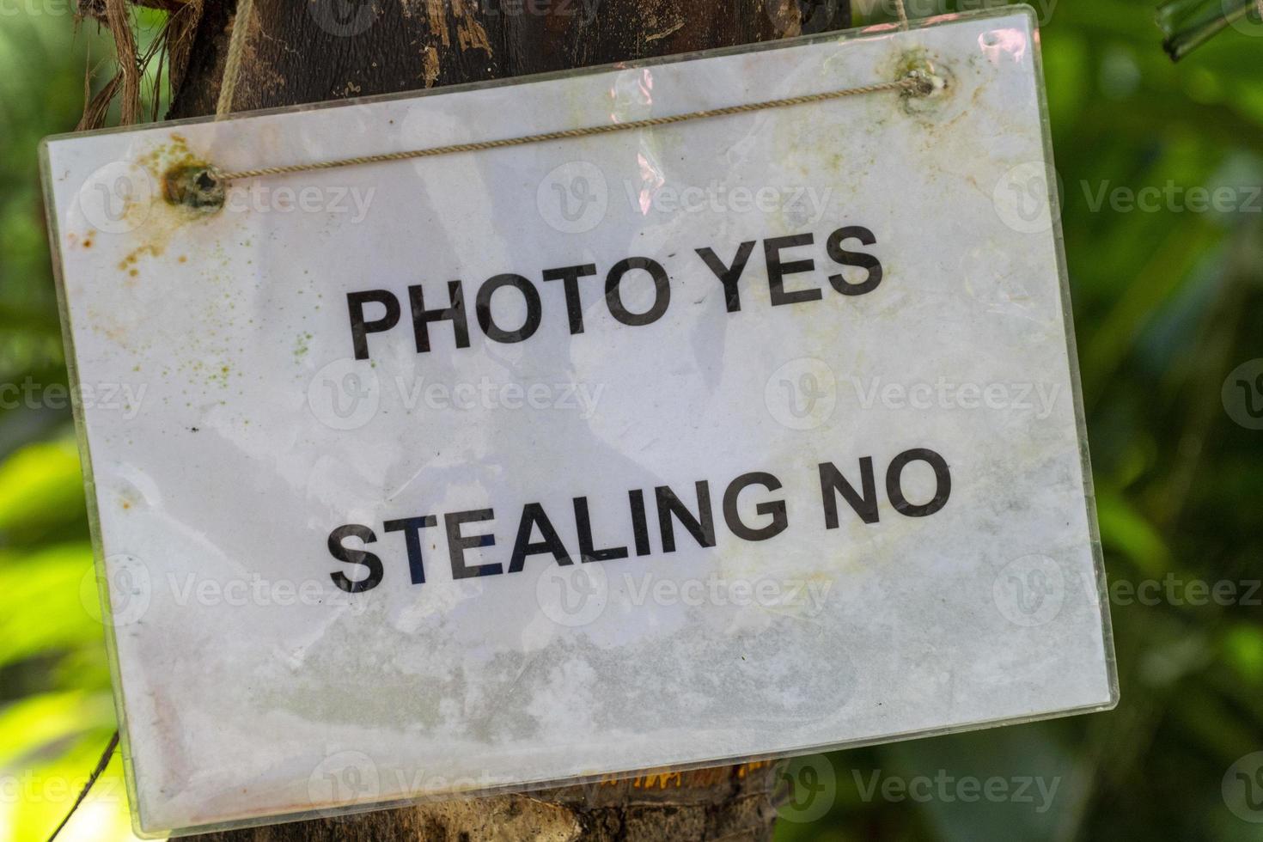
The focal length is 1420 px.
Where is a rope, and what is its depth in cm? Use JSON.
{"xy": [585, 131], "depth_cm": 43.5}
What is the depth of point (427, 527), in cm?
43.6
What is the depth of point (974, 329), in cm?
43.7
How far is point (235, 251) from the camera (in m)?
0.43
